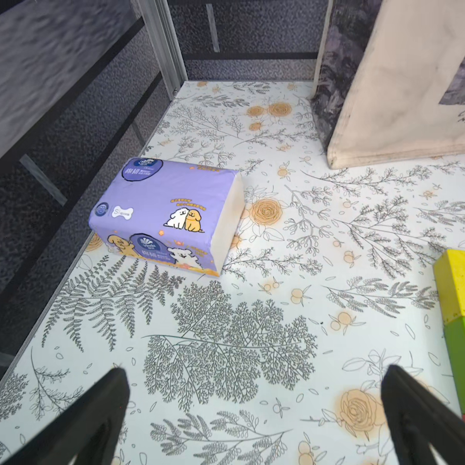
<question>Fingertips to the purple tissue pack seen at (x=166, y=215): how far?</question>
<answer>About 18.3 cm.</answer>
